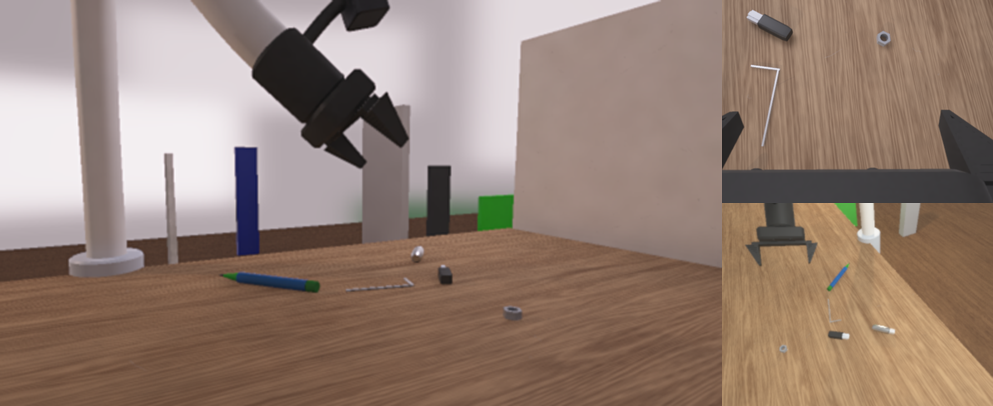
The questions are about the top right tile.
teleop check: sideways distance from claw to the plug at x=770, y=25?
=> Lining my fingers up with the plug at x=770, y=25 takes a sideways move of 10 cm to the left.
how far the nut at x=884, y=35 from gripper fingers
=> The distance separating the nut at x=884, y=35 from the fingertips is 21 cm.
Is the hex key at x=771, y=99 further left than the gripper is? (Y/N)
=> Y
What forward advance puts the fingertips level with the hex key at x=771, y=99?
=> Only counting the approach direction, the hex key at x=771, y=99 is forward of the fingertip plane by 12 cm.
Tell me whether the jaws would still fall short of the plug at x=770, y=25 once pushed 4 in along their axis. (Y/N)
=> Y
